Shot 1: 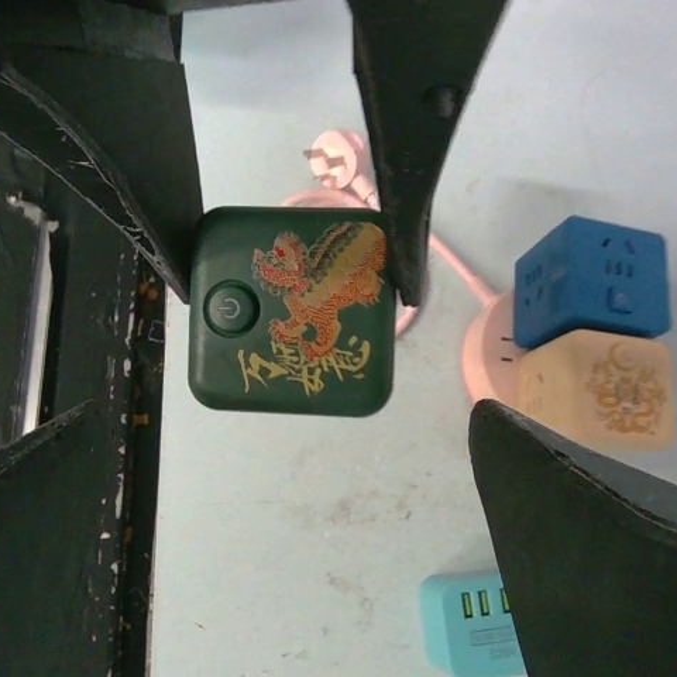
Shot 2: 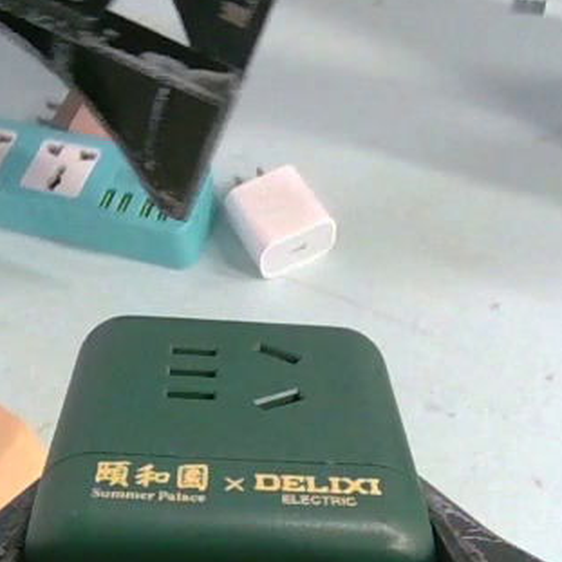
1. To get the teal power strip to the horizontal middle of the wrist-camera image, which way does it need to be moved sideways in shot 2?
Right.
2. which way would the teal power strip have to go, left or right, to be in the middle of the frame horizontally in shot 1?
Left.
